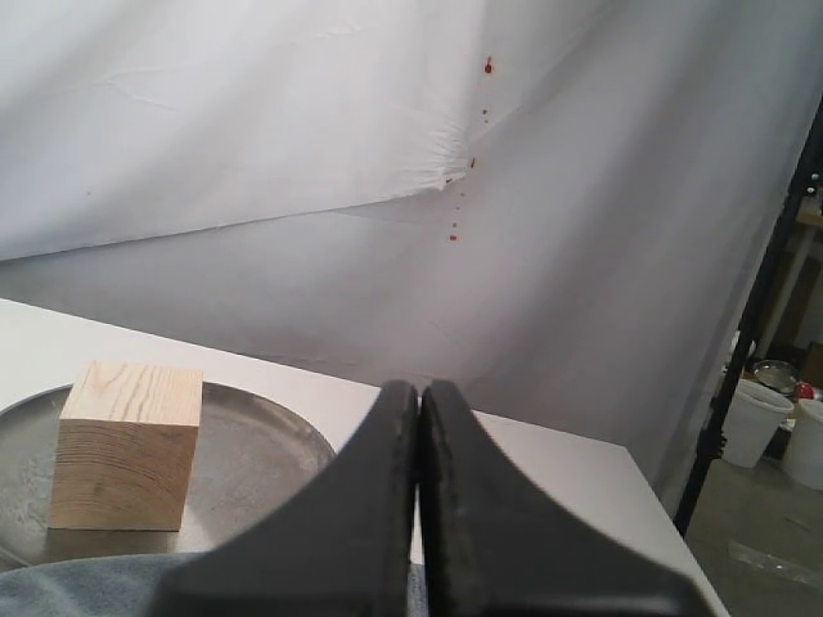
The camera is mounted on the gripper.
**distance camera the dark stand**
963 mm

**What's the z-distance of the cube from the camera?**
394 mm

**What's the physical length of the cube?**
111 mm

